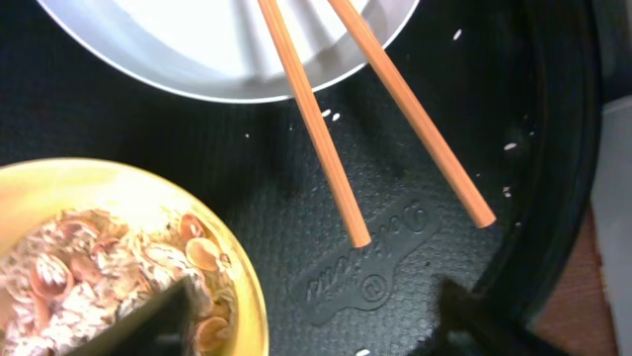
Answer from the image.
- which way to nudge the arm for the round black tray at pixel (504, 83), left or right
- Right.
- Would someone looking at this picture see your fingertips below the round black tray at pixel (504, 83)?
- Yes.
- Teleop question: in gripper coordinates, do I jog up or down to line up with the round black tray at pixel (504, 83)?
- Up.
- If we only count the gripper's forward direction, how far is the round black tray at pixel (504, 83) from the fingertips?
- 11.6 centimeters.
